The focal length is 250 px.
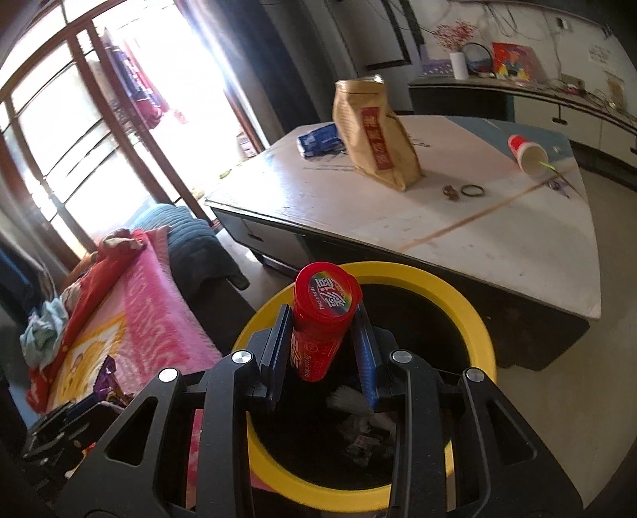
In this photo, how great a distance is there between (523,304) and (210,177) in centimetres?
282.6

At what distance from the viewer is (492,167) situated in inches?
17.42

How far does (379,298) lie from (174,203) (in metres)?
1.72

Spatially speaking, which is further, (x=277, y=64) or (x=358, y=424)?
(x=277, y=64)

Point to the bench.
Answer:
[458, 239]

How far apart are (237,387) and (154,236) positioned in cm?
81.0

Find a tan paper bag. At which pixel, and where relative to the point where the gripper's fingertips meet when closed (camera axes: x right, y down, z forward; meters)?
[374, 136], offset (0.110, -0.269, 0.308)

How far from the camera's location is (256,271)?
3.977 feet

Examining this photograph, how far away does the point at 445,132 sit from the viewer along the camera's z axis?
628 mm

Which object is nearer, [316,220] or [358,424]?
[358,424]

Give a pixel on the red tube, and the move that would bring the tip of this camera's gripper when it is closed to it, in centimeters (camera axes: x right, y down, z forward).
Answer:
(325, 315), offset (0.2, -1.1, -2.9)

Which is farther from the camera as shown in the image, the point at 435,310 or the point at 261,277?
the point at 261,277

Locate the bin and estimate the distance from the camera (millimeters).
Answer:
(474, 323), 192 millimeters

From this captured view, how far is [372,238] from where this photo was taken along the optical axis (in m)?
0.44

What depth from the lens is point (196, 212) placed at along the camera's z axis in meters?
1.67

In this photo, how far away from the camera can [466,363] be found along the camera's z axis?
0.19 metres

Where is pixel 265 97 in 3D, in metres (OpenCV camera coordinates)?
(-0.371, -1.100, 1.445)

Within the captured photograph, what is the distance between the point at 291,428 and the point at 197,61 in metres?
2.74

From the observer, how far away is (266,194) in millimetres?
753

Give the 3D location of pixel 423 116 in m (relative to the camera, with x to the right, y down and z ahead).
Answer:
(0.400, -0.520, 0.768)

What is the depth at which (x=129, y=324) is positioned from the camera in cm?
31.4

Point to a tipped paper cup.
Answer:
(528,154)
